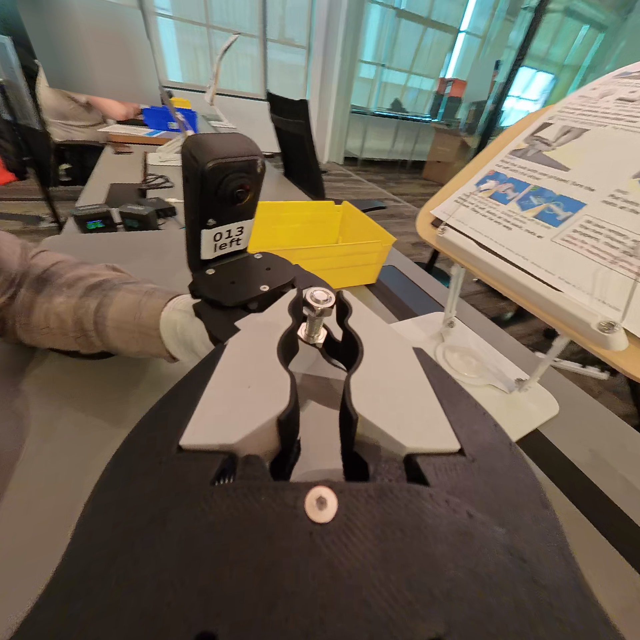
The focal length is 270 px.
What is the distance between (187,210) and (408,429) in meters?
0.170

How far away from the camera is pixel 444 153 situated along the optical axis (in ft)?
15.352

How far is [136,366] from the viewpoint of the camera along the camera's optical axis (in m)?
0.343

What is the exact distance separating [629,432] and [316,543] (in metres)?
0.532

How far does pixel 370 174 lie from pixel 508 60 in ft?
9.838

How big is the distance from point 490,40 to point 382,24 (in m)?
2.043

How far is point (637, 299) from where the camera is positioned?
0.227 metres

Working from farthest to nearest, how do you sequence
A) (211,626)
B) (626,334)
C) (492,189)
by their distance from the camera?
1. (492,189)
2. (626,334)
3. (211,626)

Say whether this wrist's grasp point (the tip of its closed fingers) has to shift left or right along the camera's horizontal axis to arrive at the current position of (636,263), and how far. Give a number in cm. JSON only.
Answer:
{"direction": "right", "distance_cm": 28.1}

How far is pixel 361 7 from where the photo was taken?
3.776 m

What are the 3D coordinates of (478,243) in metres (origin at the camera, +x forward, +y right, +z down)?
(0.323, 0.190, -0.092)

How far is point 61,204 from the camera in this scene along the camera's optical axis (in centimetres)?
230.5

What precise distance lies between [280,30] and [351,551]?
5.807m

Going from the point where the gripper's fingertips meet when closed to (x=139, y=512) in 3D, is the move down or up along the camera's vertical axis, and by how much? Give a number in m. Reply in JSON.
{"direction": "down", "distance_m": 0.052}

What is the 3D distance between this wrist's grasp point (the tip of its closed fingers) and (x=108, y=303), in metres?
0.254

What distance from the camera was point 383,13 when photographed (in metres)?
4.068

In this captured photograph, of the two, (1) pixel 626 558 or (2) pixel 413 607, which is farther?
(1) pixel 626 558

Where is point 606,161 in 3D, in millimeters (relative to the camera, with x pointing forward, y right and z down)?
(285, 304, -168)

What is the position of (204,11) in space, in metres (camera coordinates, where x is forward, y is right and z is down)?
(3.530, -1.514, -4.052)

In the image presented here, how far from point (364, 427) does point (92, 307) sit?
1.072 ft

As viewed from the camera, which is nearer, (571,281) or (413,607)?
(413,607)

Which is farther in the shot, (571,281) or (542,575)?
(571,281)

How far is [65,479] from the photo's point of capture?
0.243 metres

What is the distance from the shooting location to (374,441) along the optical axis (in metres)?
0.068

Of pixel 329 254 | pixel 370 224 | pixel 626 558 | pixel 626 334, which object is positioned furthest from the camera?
pixel 370 224

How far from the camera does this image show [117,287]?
289 millimetres

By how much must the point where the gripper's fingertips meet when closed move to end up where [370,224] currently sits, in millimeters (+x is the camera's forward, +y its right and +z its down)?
(401, 104, -183)
